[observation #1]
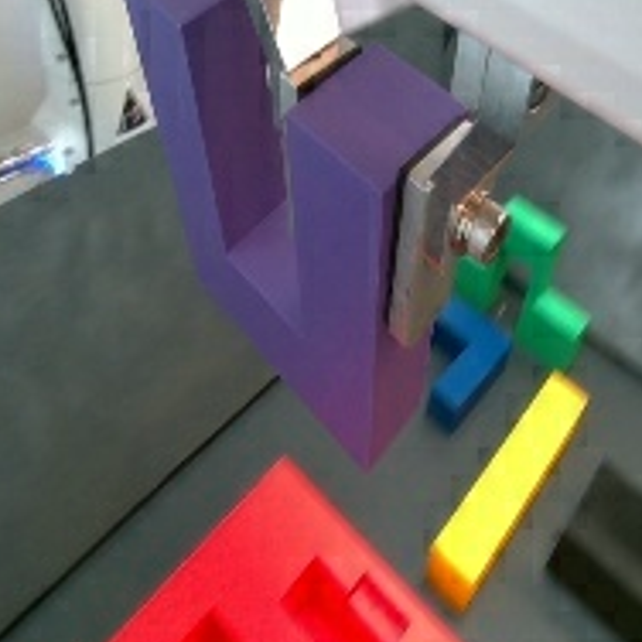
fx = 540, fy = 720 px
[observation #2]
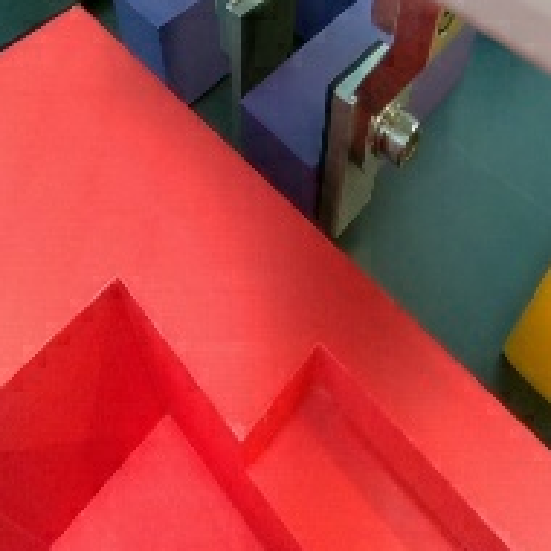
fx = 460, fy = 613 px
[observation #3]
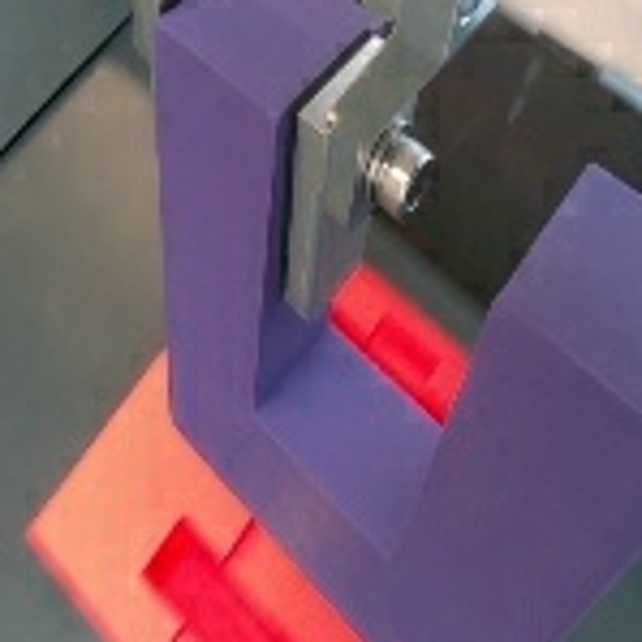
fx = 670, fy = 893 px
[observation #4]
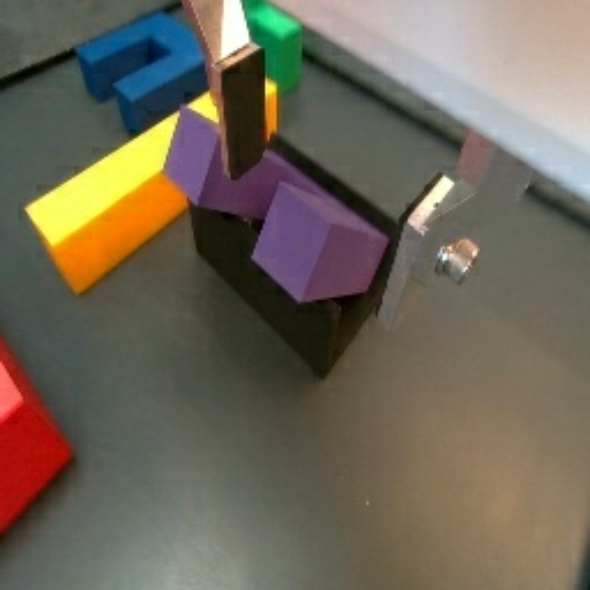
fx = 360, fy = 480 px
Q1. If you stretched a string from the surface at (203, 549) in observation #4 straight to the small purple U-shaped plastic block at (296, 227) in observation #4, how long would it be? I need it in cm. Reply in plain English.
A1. Roughly 12.5 centimetres in a straight line.

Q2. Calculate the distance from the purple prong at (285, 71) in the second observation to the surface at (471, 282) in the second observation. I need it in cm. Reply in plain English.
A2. My estimate is 7.6 centimetres.

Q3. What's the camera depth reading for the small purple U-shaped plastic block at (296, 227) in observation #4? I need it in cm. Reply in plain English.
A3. 15.7 centimetres from the camera.

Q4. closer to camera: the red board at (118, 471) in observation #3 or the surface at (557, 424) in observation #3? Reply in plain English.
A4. The surface at (557, 424) in observation #3 is nearer the lens.

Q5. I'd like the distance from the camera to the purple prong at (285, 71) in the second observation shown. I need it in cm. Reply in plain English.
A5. Close to 14.1 centimetres.

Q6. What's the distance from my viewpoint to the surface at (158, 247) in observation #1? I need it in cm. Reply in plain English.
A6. 46.8 centimetres or so.

